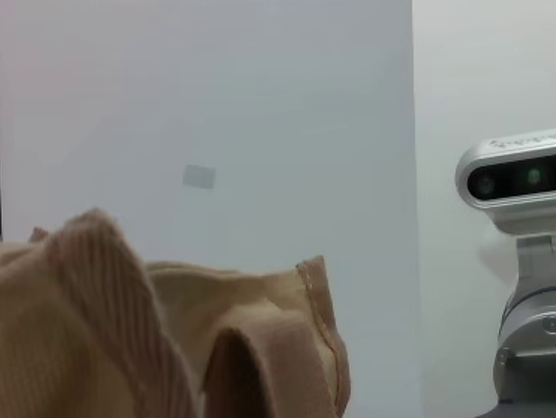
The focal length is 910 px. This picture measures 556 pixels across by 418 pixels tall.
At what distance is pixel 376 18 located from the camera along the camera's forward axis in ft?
2.918

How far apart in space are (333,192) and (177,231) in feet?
0.558

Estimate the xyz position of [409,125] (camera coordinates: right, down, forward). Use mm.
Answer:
(127, -81, 889)

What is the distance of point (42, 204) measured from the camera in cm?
98.8

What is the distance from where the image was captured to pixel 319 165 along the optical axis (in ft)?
2.996

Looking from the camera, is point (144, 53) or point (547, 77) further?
point (547, 77)

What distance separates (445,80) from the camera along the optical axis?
1952mm

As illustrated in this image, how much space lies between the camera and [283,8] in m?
0.910

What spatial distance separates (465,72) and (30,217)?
1.191 m

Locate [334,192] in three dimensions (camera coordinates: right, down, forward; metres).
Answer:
(0.057, -0.016, 0.911)

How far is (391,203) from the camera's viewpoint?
2.944 feet

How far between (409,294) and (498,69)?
1135 mm

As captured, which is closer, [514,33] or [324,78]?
[324,78]

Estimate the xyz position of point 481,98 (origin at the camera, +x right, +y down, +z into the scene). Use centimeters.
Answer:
(42.2, -23.0, 192.8)

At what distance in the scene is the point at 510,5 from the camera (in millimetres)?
1914

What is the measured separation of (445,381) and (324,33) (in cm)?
115.6

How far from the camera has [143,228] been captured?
0.960 m

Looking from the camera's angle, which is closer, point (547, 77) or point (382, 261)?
point (382, 261)

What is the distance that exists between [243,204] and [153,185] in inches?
3.93

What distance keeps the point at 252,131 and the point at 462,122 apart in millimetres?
1093

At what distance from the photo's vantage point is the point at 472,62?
193.5cm
